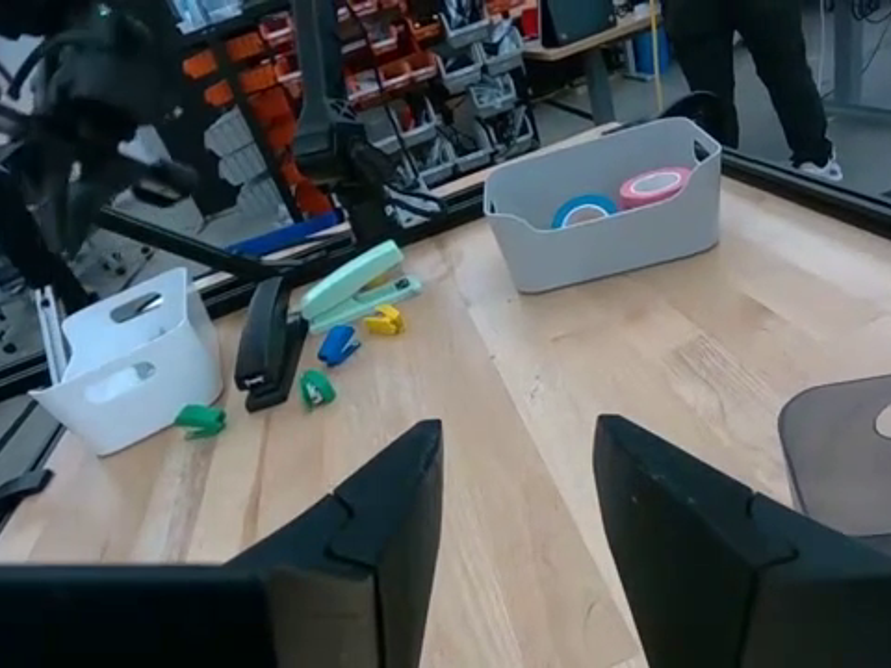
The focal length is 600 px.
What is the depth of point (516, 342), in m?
0.475
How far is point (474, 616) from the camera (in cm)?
28.5
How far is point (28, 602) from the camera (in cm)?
3.5
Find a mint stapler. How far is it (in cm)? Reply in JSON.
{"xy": [351, 294], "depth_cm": 59.2}
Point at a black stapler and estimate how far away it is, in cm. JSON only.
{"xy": [273, 333], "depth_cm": 54.0}
